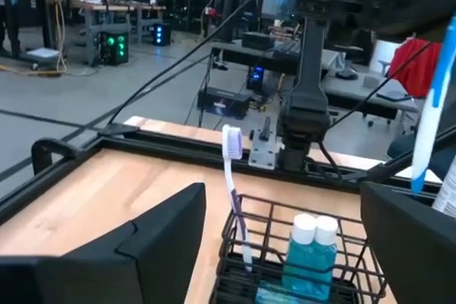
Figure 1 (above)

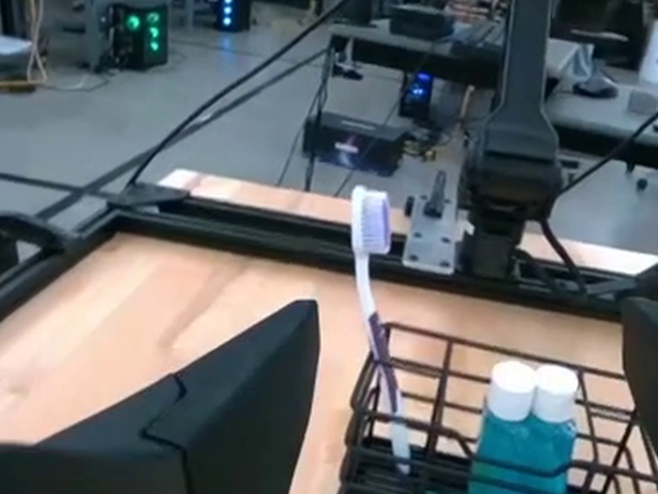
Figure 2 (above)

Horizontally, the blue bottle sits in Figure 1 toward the right.
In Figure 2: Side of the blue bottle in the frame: right.
